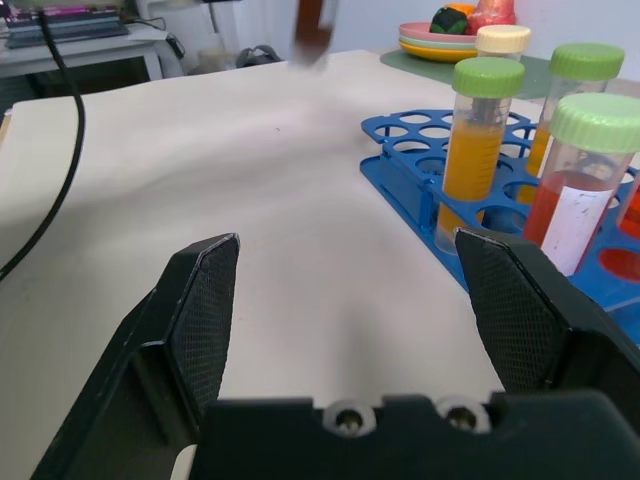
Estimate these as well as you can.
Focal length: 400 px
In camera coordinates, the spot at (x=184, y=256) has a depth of 0.081 meters.
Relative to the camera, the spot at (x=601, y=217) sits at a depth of 0.158 meters.
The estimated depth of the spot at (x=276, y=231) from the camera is 0.286 meters.
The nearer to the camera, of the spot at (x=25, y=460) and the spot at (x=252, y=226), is the spot at (x=25, y=460).
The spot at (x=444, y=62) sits 0.637 meters from the camera.
